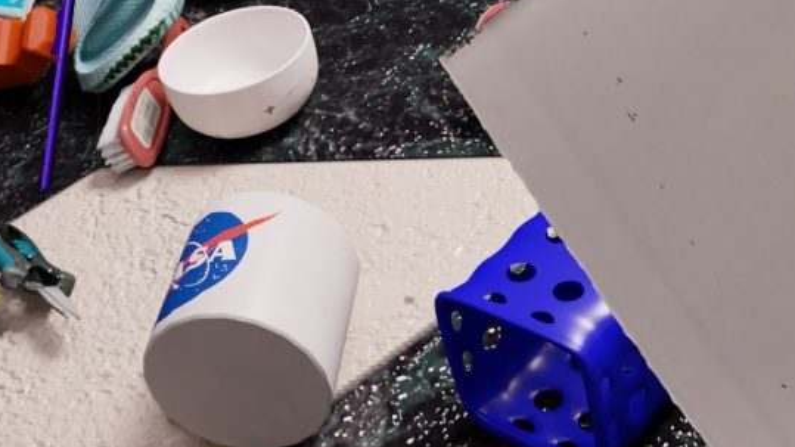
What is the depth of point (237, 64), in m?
0.88
